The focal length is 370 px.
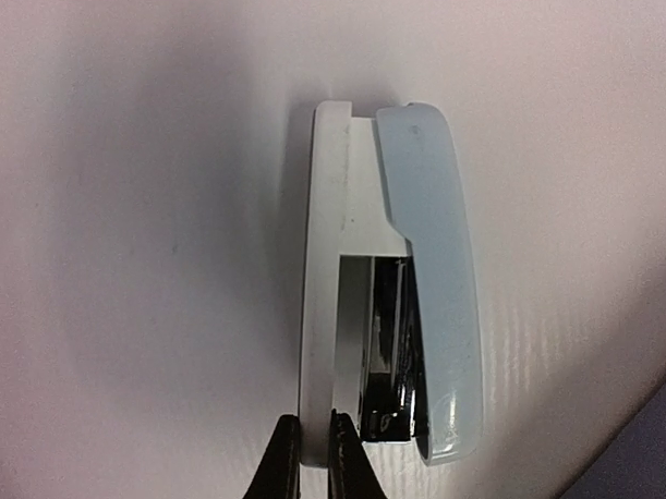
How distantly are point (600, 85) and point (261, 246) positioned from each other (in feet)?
0.542

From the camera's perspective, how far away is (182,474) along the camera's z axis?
118mm

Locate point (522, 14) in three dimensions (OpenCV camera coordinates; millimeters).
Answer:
(85, -102, 126)

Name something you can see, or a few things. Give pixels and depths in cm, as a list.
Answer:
- stapler [415,278]: 8.8 cm

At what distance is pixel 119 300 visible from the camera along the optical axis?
4.55 inches

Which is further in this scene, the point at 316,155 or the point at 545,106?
the point at 545,106

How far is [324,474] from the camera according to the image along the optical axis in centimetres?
12.1

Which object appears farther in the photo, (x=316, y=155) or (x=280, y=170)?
(x=280, y=170)

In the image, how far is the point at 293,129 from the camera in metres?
0.119

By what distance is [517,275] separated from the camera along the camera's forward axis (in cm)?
12.6

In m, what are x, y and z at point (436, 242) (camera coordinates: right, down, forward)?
(0.026, -0.002, 0.089)

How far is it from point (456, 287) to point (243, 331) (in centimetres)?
7.0

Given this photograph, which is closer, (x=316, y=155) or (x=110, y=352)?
(x=316, y=155)

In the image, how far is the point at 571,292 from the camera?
0.129m

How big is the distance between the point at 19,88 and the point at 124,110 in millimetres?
63

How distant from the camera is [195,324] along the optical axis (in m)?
0.118

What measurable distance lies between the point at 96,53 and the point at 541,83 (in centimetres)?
18.1

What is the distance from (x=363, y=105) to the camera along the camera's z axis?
0.121 metres
